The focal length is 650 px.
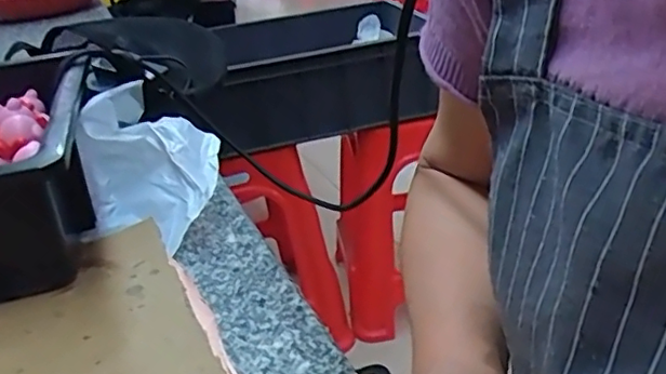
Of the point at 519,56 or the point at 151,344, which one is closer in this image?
the point at 519,56

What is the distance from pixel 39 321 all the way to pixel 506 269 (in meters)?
0.287

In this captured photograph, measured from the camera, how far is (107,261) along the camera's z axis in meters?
0.454

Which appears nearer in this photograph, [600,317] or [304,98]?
[600,317]

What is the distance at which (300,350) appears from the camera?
14.03 inches

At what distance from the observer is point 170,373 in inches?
13.56

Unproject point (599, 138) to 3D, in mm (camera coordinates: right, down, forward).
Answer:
(82, -15, 200)

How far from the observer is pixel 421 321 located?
0.326 meters

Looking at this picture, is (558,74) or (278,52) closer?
(558,74)

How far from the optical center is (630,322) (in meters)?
0.182

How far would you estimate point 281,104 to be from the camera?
1.269 metres

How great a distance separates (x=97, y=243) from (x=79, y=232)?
0.67 inches

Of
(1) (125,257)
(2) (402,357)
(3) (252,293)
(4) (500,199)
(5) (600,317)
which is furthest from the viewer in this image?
(2) (402,357)

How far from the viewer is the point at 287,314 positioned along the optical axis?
0.386 m

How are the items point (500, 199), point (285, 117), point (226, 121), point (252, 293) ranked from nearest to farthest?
point (500, 199), point (252, 293), point (226, 121), point (285, 117)

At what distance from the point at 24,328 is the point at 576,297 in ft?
1.070

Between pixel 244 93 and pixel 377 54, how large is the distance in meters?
0.264

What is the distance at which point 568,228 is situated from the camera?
0.664 ft

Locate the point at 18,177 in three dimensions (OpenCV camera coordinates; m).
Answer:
(-0.180, -0.005, 0.374)

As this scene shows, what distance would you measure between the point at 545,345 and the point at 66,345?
27.5 centimetres

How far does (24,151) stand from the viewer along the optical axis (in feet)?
1.492

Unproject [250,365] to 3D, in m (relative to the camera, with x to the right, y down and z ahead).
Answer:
(-0.044, 0.095, 0.349)
